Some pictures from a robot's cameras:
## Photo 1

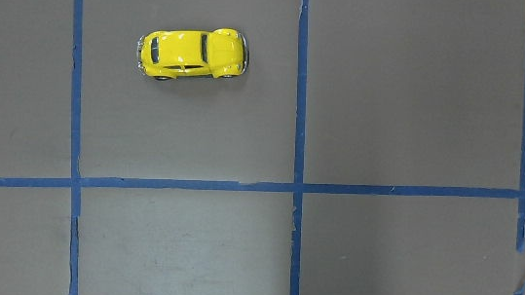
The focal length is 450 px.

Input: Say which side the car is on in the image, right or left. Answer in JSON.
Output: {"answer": "left"}
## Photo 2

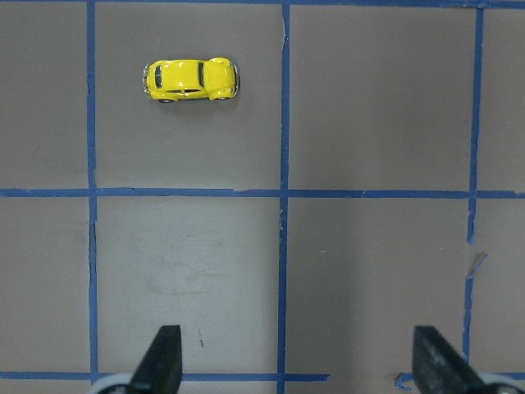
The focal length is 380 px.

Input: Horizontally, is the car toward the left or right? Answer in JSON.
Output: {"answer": "left"}
